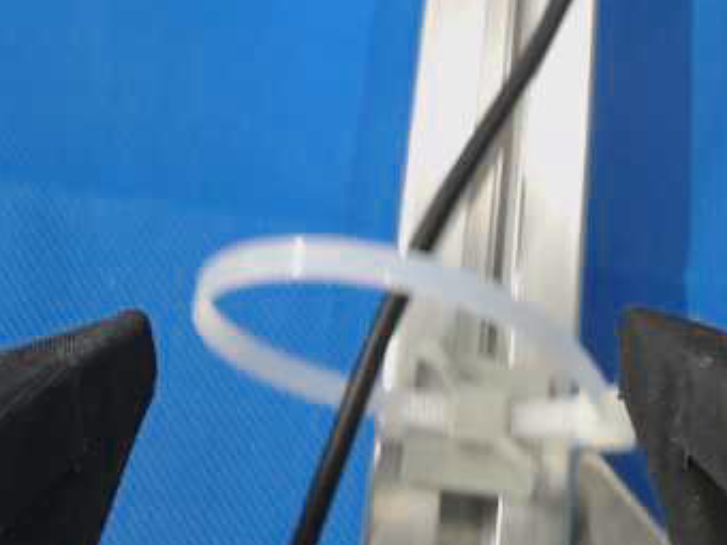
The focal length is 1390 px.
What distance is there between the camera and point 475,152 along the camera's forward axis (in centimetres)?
22.6

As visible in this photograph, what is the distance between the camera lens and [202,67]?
265 mm

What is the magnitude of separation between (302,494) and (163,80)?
0.282 ft

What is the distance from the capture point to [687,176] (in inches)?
10.05

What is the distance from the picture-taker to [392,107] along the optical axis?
10.28 inches

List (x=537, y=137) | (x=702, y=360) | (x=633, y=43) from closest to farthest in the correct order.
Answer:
(x=702, y=360) → (x=537, y=137) → (x=633, y=43)

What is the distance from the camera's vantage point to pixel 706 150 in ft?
0.847

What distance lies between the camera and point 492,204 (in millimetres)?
223

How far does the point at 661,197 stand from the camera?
0.253m

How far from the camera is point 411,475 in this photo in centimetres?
19.4

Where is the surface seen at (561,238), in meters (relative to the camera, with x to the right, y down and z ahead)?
(0.031, -0.005, 0.218)

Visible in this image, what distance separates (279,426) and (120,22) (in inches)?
3.52

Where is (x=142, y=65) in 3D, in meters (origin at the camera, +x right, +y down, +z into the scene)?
(-0.042, -0.039, 0.265)

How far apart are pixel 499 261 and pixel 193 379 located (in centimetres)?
5.6

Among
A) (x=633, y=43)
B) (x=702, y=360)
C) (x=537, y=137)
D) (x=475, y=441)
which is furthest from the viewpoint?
(x=633, y=43)

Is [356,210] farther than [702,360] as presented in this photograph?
Yes

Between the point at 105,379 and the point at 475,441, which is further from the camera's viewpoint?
the point at 475,441

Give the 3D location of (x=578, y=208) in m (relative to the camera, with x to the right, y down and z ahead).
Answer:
(0.034, -0.010, 0.219)

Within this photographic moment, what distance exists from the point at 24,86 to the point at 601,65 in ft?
0.360

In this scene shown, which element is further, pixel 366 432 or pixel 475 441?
pixel 366 432

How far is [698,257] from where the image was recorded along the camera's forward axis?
0.811 feet

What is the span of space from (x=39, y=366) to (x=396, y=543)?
0.082m

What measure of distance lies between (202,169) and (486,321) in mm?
70
